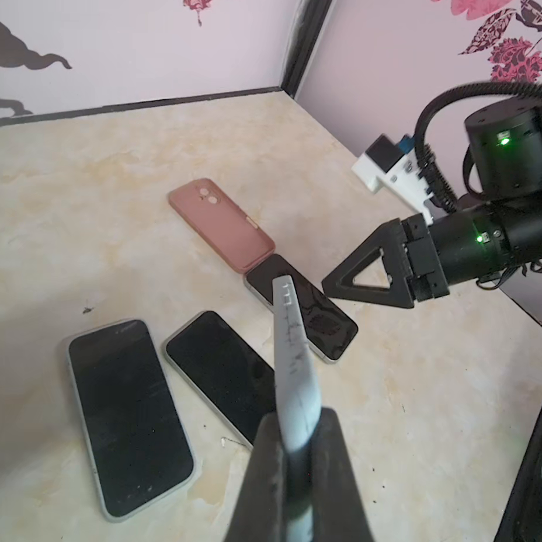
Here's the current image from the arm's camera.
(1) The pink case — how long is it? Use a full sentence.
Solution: End to end, the pink case spans about 6.0 inches.
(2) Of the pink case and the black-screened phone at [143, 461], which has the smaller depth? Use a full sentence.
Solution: For the pink case versus the black-screened phone at [143, 461], closer to the camera is the black-screened phone.
